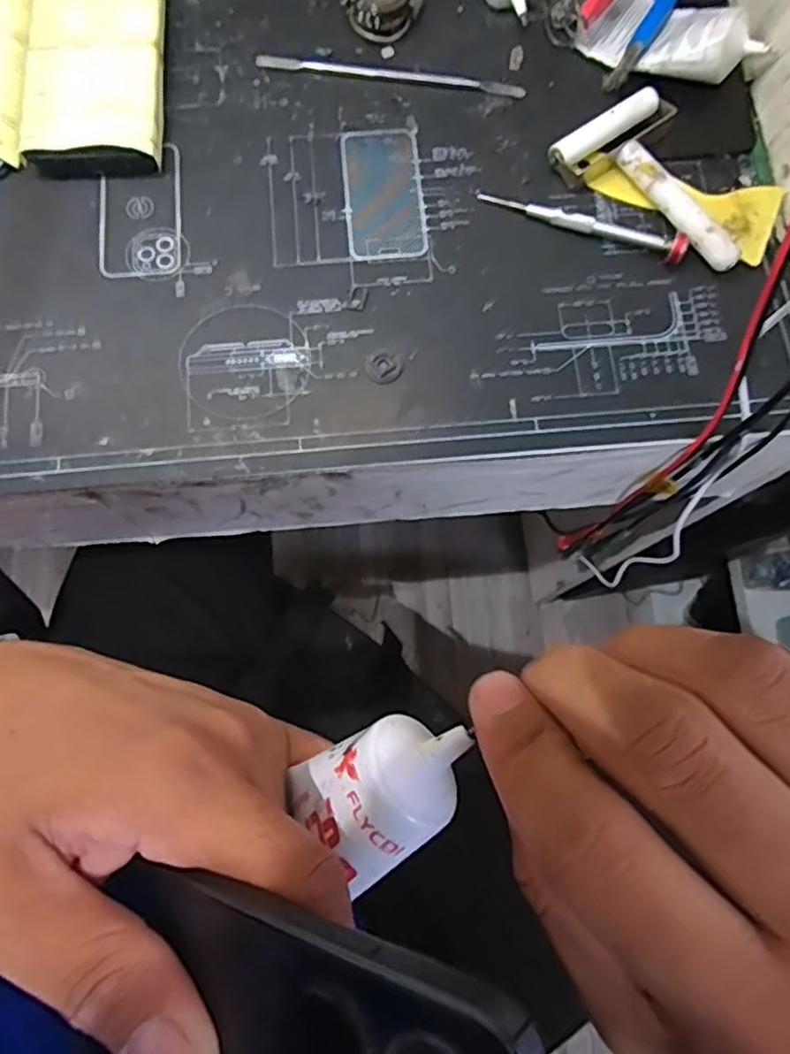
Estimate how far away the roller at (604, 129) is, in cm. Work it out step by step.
Edges: (555, 170), (660, 97)
True span ≈ 7.8 cm
Span in pixels = √((660 − 555)² + (170 − 97)²) = 128 px
Focal length ≈ 640 px
Distance from the camera = focal length × true span ÷ span in pixels = 640 × 7.8 ÷ 128 = 39.0 cm
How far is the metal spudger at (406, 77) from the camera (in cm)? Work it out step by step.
Edges: (255, 59), (525, 93)
True span ≈ 17.3 cm
Span in pixels = √((525 − 255)² + (93 − 59)²) = 272 px
Distance from the camera = focal length × true span ÷ span in pixels = 640 × 17.3 ÷ 272 = 40.7 cm
